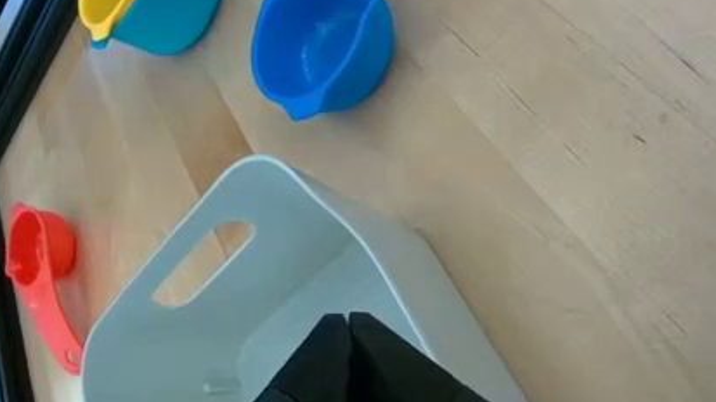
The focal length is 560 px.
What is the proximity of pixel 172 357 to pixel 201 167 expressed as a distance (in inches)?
4.90

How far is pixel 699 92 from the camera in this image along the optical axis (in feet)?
0.613

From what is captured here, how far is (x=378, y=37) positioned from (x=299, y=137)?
0.070 metres

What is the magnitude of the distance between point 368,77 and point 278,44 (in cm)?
5.3

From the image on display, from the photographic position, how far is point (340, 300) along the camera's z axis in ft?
0.823

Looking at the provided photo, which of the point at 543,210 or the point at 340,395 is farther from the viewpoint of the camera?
the point at 543,210

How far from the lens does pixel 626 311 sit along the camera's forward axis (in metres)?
0.187

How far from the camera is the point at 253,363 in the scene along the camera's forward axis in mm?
272

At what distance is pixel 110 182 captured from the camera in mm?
395

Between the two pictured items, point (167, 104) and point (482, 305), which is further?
point (167, 104)

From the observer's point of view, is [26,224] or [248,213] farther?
[26,224]

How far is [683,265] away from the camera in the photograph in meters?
0.182

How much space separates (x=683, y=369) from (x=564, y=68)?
10.7 centimetres

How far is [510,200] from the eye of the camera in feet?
0.704

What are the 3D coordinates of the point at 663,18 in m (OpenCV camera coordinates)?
(0.097, -0.059, 0.197)

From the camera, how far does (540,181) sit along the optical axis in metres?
0.210

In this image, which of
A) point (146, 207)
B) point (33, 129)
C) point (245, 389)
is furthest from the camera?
point (33, 129)

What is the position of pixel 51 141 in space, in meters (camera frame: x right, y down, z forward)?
(-0.270, -0.053, 0.469)

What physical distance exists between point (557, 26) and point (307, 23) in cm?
11.5

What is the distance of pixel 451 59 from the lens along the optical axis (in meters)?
0.241

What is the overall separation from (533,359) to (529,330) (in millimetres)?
10

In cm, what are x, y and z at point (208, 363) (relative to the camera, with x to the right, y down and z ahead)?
(-7.3, 7.9, 26.3)

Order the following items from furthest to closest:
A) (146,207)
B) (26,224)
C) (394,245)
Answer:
1. (26,224)
2. (146,207)
3. (394,245)
